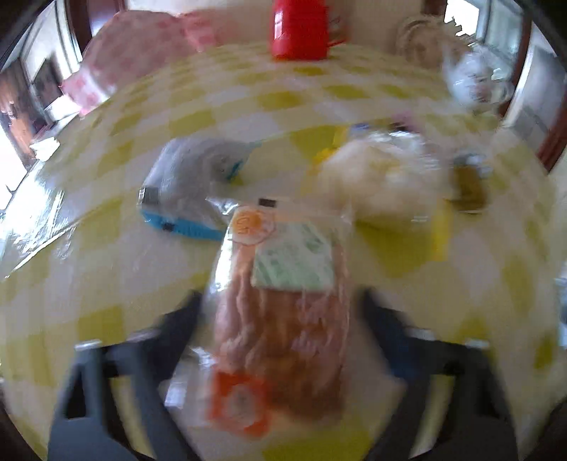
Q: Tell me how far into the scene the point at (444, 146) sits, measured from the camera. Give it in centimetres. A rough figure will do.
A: around 21 centimetres
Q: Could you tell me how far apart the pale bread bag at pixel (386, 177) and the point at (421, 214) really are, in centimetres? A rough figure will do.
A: around 3 centimetres
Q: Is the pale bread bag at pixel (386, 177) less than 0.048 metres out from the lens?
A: no
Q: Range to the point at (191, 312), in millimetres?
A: around 86 millimetres
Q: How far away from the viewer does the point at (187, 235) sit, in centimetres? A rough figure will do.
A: around 14 centimetres
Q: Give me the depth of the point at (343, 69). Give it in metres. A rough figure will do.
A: around 0.35 metres
